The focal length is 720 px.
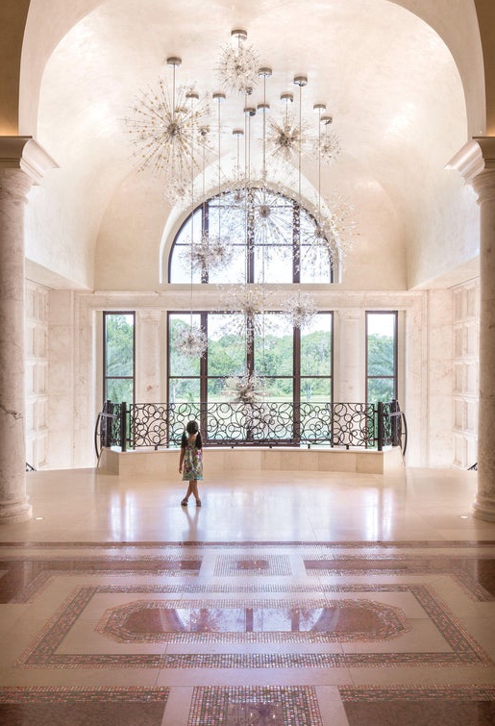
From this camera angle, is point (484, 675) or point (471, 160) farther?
point (471, 160)

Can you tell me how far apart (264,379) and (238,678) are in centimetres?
1247

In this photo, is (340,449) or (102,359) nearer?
(340,449)

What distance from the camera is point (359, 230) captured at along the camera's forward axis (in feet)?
52.0

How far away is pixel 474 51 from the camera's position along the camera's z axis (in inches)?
299

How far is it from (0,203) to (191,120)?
3.30 meters

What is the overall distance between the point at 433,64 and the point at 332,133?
390 centimetres

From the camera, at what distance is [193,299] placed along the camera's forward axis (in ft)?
52.5

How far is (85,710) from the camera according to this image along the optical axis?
11.6ft

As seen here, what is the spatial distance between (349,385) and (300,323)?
394cm

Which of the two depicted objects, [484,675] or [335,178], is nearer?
[484,675]

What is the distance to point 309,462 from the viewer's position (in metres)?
11.7

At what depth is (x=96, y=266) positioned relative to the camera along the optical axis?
52.2ft

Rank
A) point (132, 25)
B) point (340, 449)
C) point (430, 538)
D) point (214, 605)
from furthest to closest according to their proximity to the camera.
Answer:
point (340, 449) → point (132, 25) → point (430, 538) → point (214, 605)

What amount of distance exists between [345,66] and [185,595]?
910 centimetres

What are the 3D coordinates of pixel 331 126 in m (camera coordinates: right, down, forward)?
(1.63, -4.62, 13.91)

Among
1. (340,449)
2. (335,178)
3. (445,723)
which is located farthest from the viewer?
(335,178)

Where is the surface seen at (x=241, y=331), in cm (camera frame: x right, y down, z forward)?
(-12, -68, 1544)

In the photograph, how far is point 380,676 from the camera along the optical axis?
3.89m

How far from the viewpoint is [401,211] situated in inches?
613

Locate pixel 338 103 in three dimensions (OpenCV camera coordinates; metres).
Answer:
(1.65, -4.69, 12.84)

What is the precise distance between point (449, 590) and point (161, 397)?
37.9 feet

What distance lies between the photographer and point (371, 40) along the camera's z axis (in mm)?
10371
